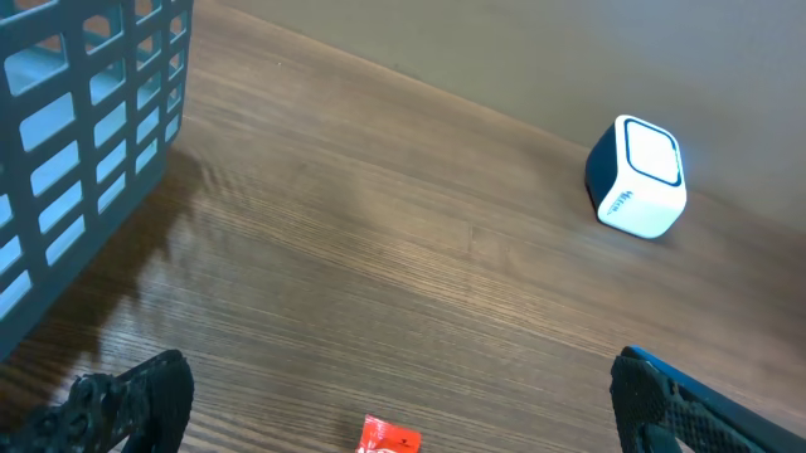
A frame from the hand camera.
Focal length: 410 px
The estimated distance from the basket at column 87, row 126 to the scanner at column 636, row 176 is 47 cm.
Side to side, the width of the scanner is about 12 cm.
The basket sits 17 cm from the camera.
